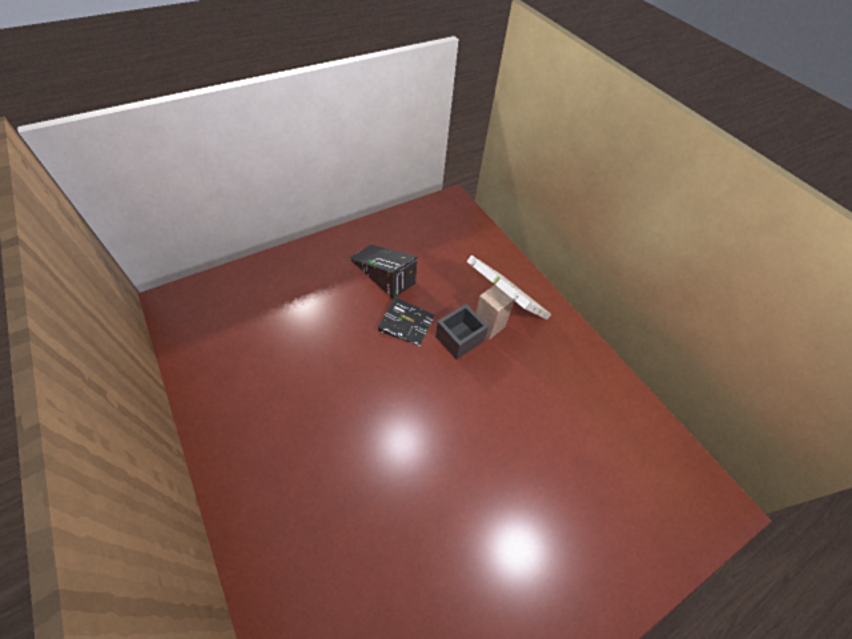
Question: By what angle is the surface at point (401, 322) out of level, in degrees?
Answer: 9

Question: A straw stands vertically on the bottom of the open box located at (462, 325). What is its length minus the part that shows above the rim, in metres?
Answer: 0.061

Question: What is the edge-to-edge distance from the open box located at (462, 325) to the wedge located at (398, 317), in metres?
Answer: 0.025

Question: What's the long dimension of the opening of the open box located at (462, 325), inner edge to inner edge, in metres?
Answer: 0.073

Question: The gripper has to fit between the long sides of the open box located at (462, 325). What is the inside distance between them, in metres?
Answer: 0.066

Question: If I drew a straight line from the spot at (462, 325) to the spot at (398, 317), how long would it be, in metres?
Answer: 0.163

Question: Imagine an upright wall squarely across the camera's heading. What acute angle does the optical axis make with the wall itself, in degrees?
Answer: 35

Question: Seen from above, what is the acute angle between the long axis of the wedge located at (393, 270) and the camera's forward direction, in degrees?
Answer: 48

